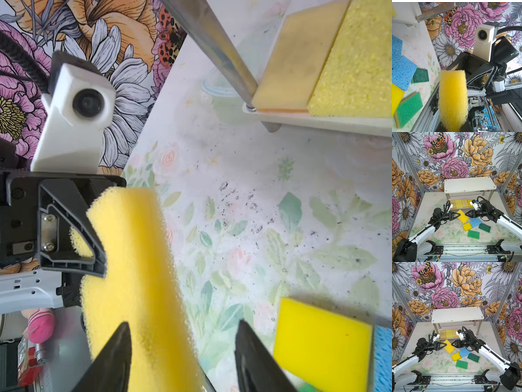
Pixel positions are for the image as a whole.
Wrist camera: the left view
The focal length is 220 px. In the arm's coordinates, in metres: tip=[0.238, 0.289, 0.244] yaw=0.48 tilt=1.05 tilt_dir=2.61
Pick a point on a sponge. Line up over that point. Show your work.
Sponge: at (133, 265)
Spot straight below the gripper: (315, 310)
Gap right in the picture: about -0.023 m
Gap up in the picture: about 0.027 m
Picture right, in the arm's axes = (cos(yaw), sin(yaw)) = (cos(0.48), sin(0.48)) = (0.887, 0.462)
Picture up, in the arm's axes = (-sin(yaw), cos(yaw)) = (-0.462, 0.887)
Move = gap right * picture right + gap up * picture up = -0.023 * (0.887, 0.462) + 0.027 * (-0.462, 0.887) = (-0.033, 0.013) m
Target = tip + move = (0.238, 0.289) + (-0.033, 0.013) = (0.205, 0.302) m
Distance to move = sqrt((-0.033)^2 + 0.013^2) = 0.035 m
Lined up to begin with (within 0.02 m)? 0.035 >= 0.02, so no
